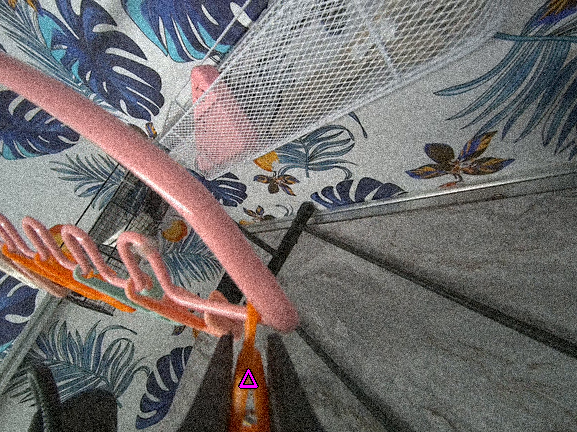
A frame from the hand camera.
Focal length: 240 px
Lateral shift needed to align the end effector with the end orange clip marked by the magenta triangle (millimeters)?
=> left by 2 millimetres
